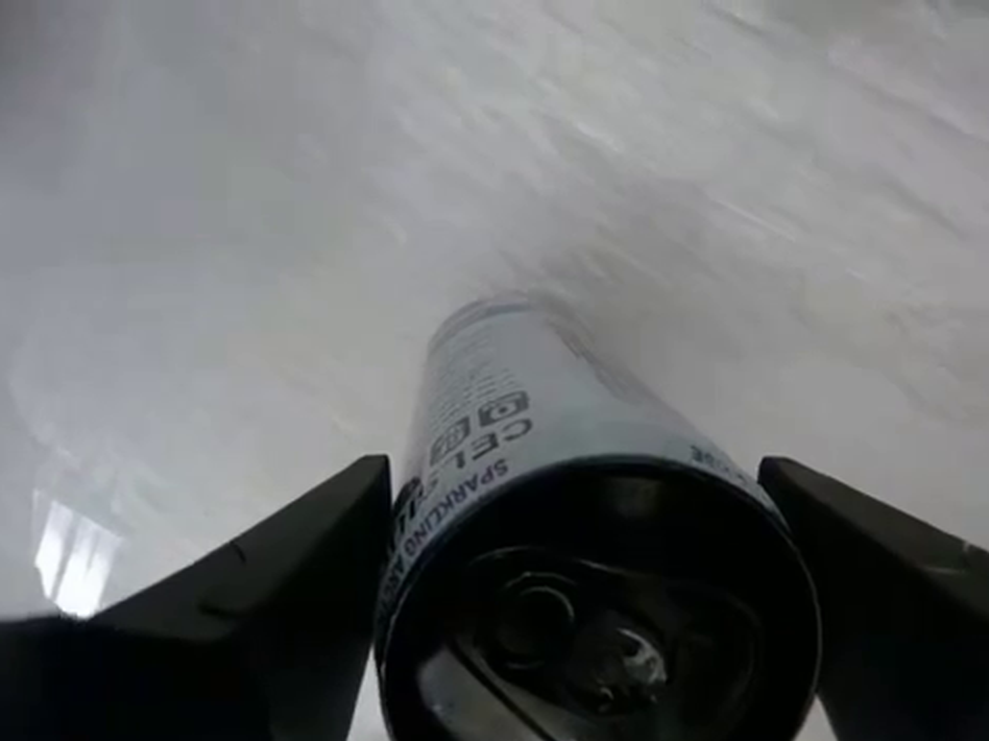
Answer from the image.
**What's the depth to the can at (599, 623)?**
Roughly 8.3 cm from the viewpoint.

